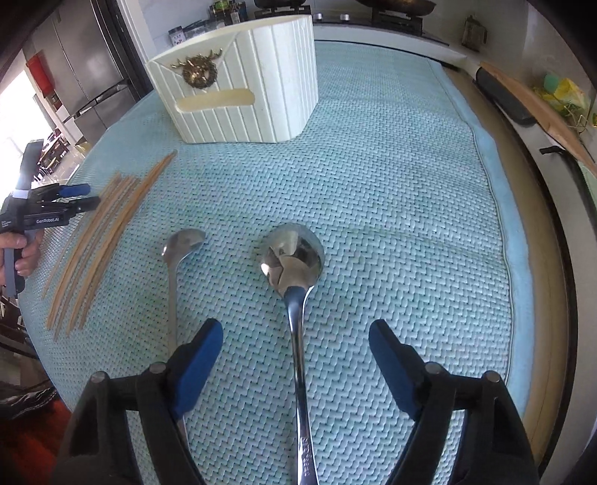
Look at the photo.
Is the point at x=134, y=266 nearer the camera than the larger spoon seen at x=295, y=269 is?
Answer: No
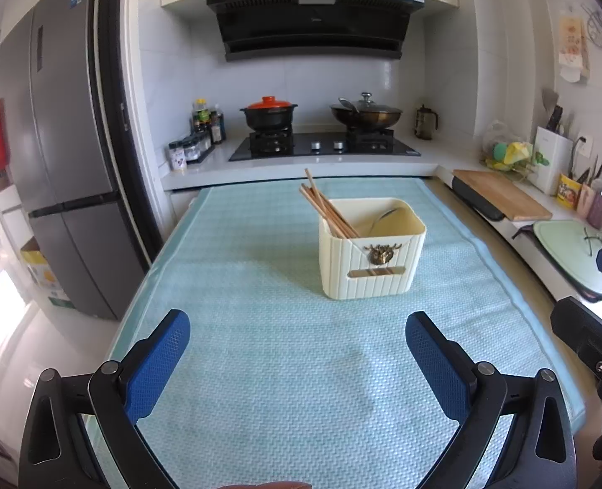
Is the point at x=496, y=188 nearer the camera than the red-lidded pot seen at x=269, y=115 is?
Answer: Yes
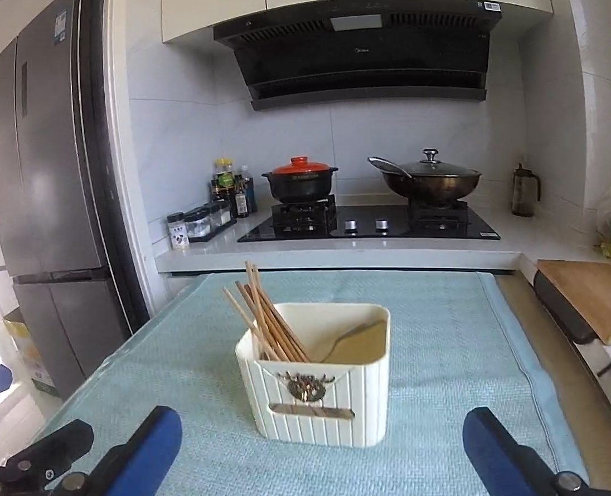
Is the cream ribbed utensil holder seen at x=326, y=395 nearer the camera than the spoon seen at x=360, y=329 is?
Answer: Yes
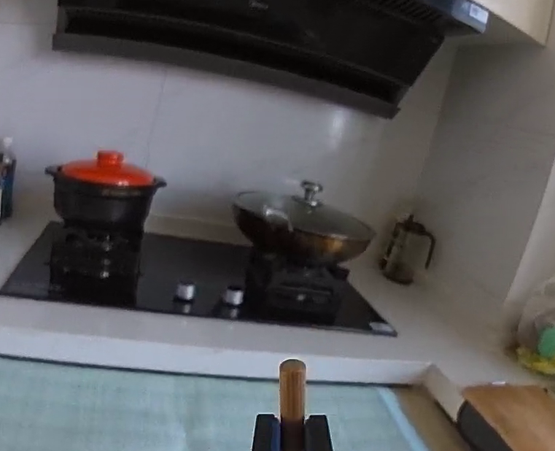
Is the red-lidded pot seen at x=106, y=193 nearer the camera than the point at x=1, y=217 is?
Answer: Yes
